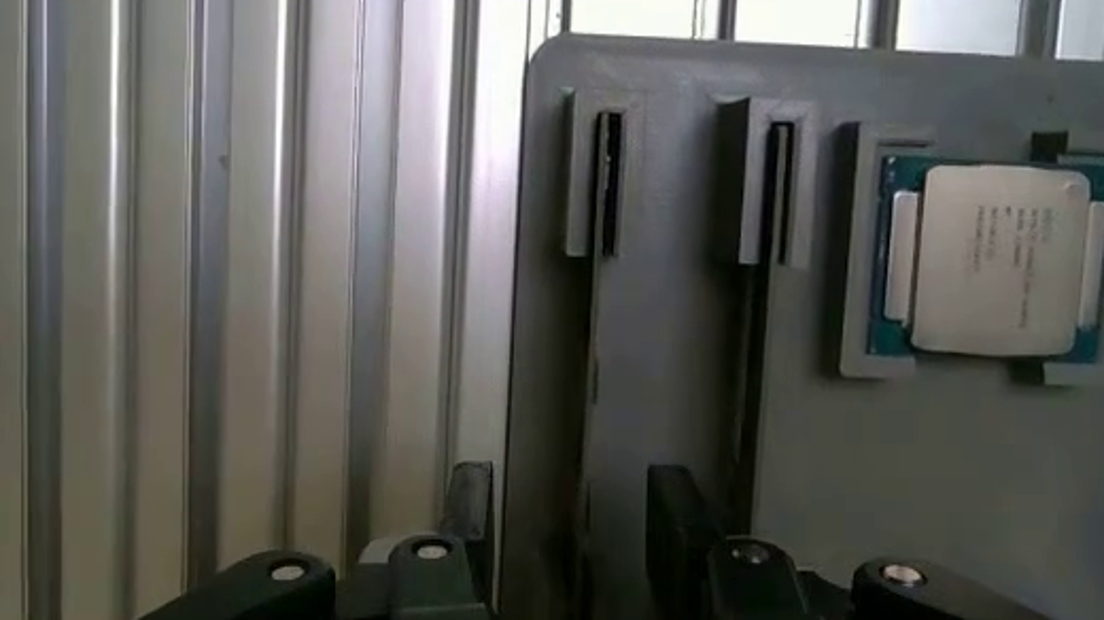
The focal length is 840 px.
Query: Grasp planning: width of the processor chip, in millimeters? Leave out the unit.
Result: 39
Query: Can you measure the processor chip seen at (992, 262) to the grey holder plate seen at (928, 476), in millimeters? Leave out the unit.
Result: 55
